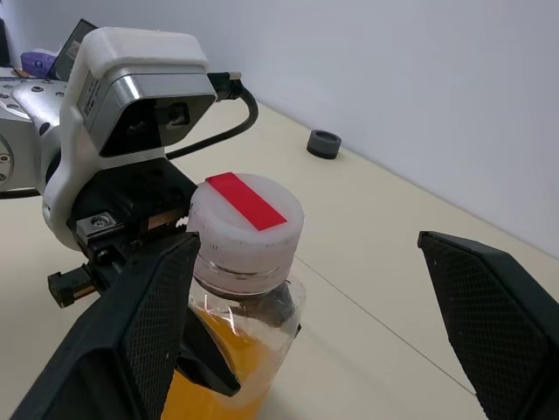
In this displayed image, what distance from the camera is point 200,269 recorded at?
0.434 ft

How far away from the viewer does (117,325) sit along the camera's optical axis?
59 millimetres

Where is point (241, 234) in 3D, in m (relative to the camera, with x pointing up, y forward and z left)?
(-0.009, 0.118, 0.011)

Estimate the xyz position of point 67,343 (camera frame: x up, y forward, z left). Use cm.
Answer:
(-2.3, 5.8, 3.5)

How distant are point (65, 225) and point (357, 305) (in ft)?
0.955

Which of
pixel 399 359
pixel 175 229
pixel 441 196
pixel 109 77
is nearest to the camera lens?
pixel 109 77

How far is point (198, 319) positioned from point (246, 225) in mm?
40

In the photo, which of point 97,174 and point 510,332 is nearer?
point 510,332

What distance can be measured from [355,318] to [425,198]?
0.364 meters

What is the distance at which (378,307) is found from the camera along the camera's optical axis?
36.7 centimetres

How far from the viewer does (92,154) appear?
147mm

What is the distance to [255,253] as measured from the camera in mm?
117

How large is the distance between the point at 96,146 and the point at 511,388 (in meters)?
0.146

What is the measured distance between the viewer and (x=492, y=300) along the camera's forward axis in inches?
2.74

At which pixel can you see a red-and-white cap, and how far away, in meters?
(246, 214), 0.128 meters

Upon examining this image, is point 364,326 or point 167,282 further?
point 364,326

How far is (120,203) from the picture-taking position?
0.471ft

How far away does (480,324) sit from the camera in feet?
0.239
